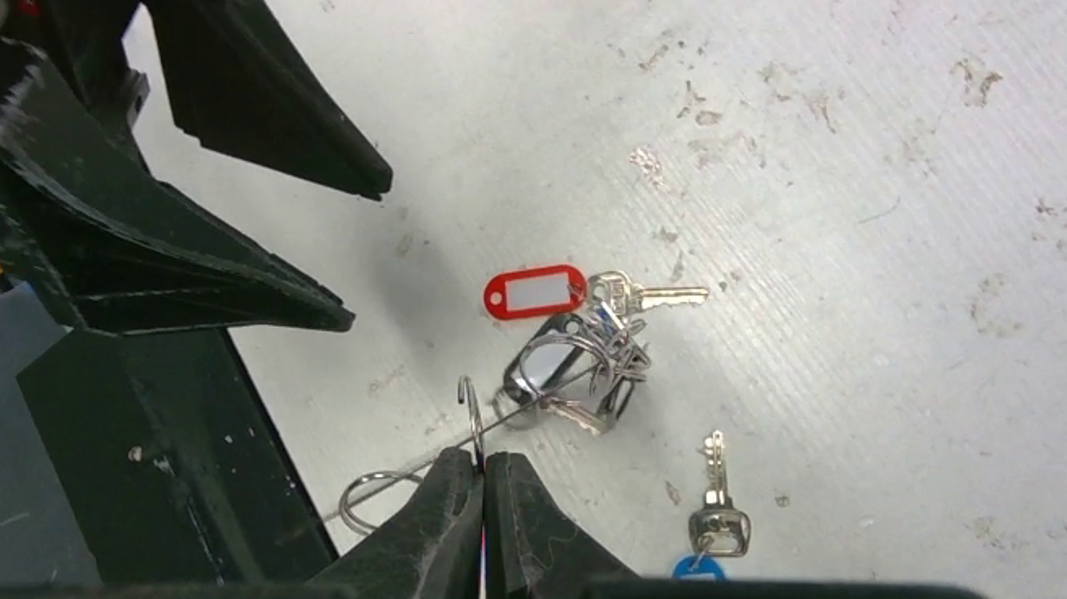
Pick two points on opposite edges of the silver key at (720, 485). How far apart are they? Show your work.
Real size ≈ 5.2 cm
Opposite edges: (720, 432), (720, 555)
Size in the image = 555 − 432 = 123 px
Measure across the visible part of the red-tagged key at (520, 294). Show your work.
Real size ≈ 4.9 cm
Opposite edges: (483, 300), (586, 285)
Size in the image = √((586 − 483)² + (300 − 285)²) = 104 px
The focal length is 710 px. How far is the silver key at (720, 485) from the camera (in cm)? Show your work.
Distance from the camera = focal length × real size ÷ size in the image = 710 × 5.2 ÷ 123 = 30.0 cm
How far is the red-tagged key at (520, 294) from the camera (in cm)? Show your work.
Distance from the camera = focal length × real size ÷ size in the image = 710 × 4.9 ÷ 104 = 33.5 cm
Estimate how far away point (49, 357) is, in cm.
41.0
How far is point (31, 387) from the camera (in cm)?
41.4
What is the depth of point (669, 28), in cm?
32.1
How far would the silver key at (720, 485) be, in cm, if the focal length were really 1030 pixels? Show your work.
Distance from the camera = focal length × real size ÷ size in the image = 1030 × 5.2 ÷ 123 = 43.5 cm
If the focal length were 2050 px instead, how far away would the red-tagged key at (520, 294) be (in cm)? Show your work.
Distance from the camera = focal length × real size ÷ size in the image = 2050 × 4.9 ÷ 104 = 96.6 cm
